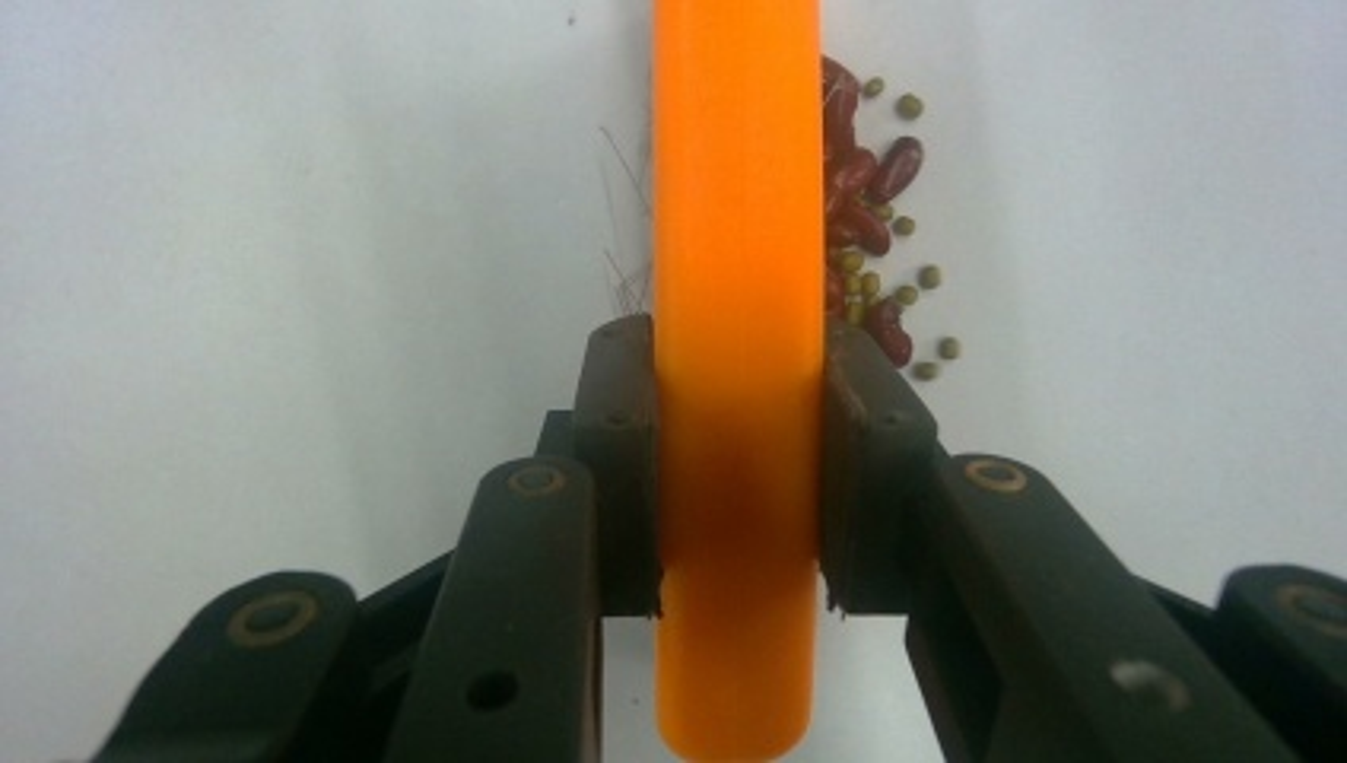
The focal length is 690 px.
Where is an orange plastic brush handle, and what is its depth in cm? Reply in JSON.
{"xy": [735, 46], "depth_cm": 7.7}
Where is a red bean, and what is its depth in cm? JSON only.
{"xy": [900, 166], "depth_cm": 14.7}
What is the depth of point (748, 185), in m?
0.08
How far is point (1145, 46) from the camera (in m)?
0.14
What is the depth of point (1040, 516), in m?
0.07
